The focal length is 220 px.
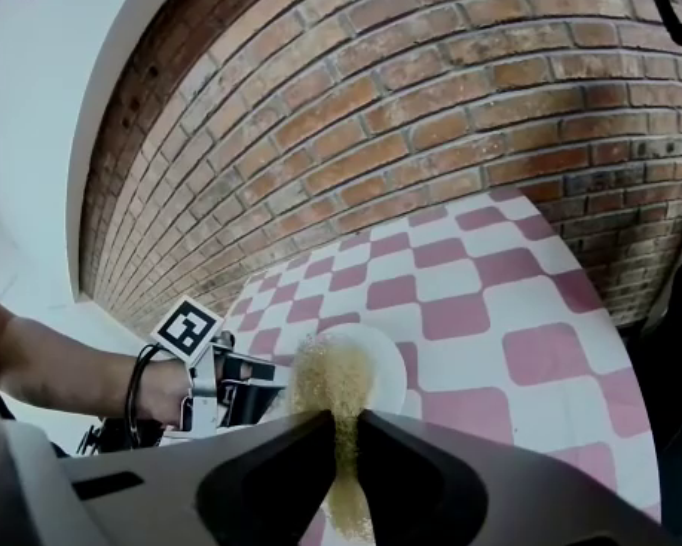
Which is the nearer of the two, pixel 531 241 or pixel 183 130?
pixel 531 241

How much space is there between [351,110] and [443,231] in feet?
0.94

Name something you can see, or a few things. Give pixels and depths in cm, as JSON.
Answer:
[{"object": "sponge", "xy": [330, 378], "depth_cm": 10.1}]

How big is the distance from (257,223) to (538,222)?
2.088 feet

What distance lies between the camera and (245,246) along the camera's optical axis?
677 millimetres

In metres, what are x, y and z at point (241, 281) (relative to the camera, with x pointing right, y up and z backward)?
(-0.375, -0.028, -0.808)

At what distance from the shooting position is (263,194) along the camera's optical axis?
545mm

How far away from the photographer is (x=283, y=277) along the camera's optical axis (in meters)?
0.61

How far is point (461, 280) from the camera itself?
0.975 feet

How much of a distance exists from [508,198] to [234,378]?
21.37 inches

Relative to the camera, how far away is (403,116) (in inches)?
14.62

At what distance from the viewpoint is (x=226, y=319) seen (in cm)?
61.9

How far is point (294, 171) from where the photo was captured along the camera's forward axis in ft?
1.61

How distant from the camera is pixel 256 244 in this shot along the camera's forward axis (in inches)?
26.15

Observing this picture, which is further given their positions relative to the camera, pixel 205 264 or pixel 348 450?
pixel 205 264

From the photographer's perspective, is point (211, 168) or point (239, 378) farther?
point (211, 168)

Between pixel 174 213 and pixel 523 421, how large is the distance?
0.93 meters

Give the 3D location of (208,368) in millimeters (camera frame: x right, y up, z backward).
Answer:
(-142, -98, -206)
